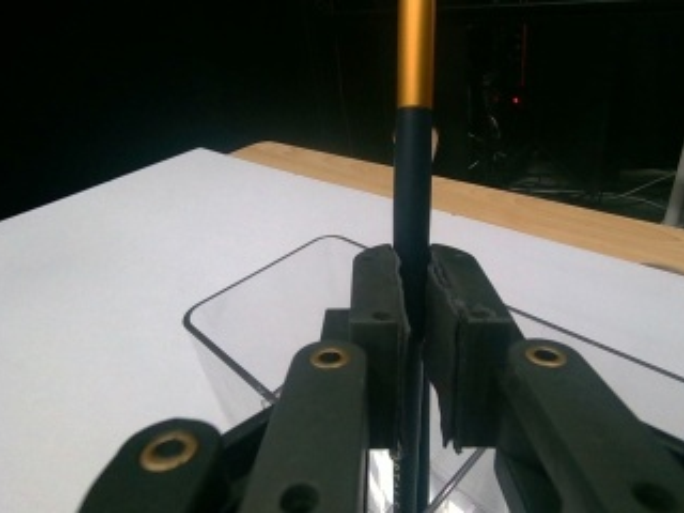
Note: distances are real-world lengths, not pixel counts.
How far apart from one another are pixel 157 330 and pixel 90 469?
0.325ft

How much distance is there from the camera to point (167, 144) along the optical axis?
42.56 inches

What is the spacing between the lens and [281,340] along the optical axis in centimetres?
16.3

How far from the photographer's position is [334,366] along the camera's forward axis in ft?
0.22

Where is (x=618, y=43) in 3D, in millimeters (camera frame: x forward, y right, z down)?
(1354, 843, -648)

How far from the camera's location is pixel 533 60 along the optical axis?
5.654 ft

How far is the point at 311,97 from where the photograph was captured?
138.5cm

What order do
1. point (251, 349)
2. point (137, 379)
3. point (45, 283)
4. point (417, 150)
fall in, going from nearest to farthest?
point (417, 150) → point (251, 349) → point (137, 379) → point (45, 283)

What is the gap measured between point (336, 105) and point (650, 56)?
106.4cm

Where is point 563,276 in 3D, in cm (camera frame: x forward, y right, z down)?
(29.2, 14.3, 1.3)

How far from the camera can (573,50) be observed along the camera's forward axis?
1505mm

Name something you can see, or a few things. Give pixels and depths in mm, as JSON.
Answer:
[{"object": "black shaft", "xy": [413, 182], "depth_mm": 98}]

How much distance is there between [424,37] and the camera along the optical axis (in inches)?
3.66

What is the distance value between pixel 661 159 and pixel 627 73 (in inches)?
14.77

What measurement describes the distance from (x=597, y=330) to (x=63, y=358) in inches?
12.45

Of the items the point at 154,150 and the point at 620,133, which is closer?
the point at 154,150

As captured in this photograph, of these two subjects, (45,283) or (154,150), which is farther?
(154,150)

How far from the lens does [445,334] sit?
82mm
